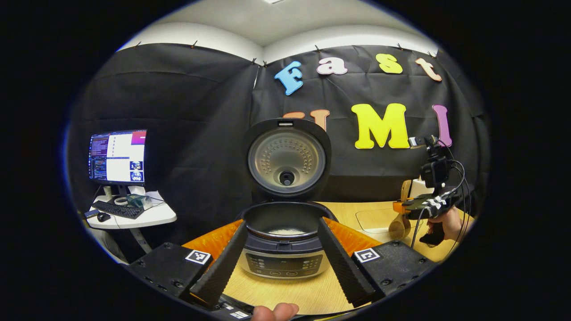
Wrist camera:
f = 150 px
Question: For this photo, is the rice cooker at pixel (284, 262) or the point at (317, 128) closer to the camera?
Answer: the rice cooker at pixel (284, 262)

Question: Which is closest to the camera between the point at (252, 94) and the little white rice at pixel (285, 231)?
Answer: the little white rice at pixel (285, 231)

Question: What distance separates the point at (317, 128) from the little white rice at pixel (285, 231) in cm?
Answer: 32.8 centimetres

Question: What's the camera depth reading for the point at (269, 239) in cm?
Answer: 20.2 centimetres

